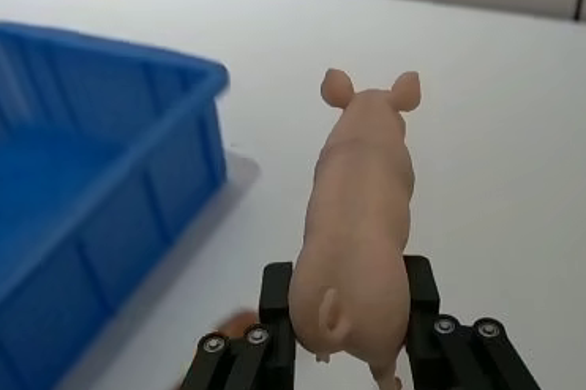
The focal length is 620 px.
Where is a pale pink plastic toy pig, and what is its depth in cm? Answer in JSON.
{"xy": [362, 193], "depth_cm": 16.5}
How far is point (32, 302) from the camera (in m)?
0.234
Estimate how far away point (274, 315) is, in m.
0.154
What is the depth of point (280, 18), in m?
0.520
